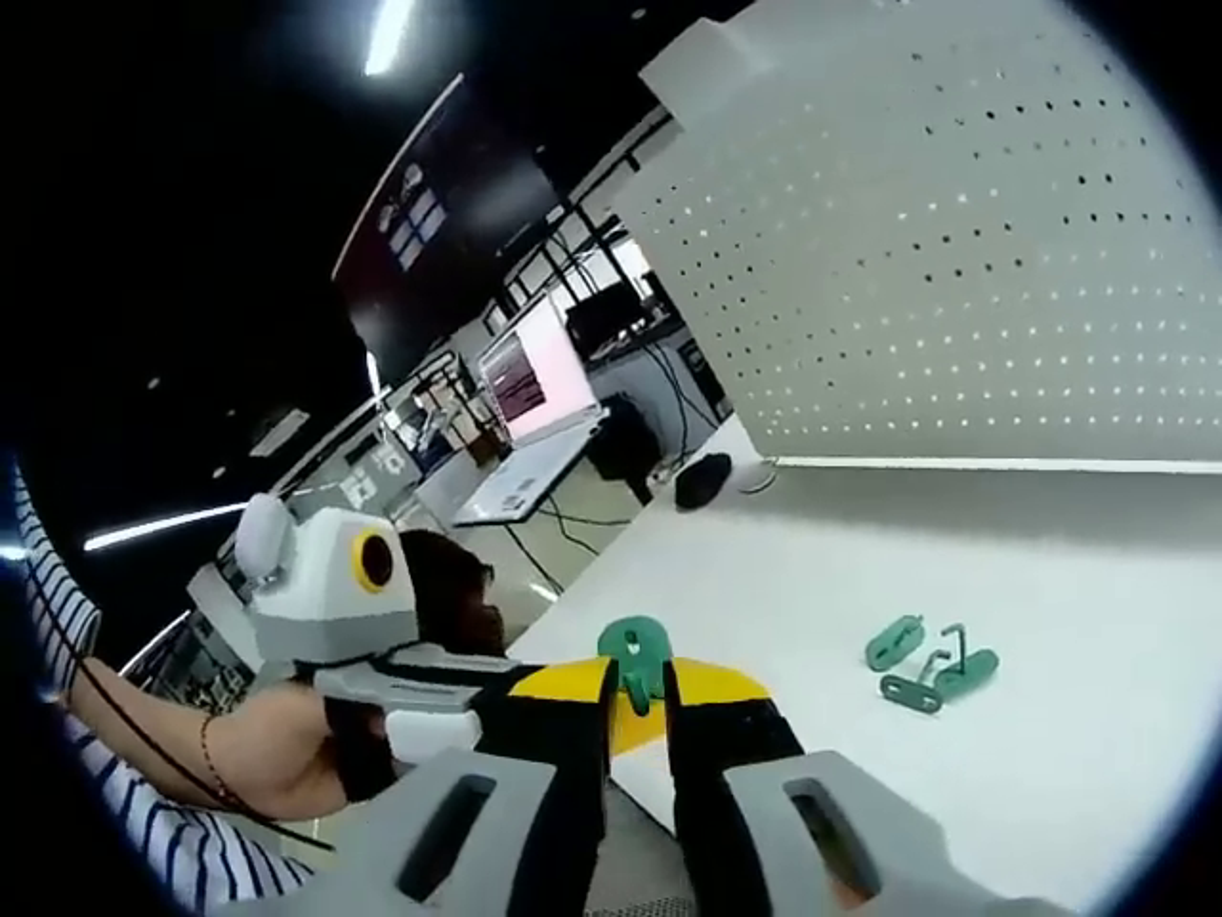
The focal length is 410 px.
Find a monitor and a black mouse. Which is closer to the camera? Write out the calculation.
Monitor: pixel (531, 371), depth: about 76.4 cm
Black mouse: pixel (701, 478), depth: about 54.2 cm
Depths: 54.2 < 76.4
Answer: black mouse
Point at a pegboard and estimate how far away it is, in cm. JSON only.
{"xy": [936, 239], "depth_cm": 19.0}
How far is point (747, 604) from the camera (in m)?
0.332
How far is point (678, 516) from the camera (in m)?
0.521
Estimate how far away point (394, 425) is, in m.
4.674
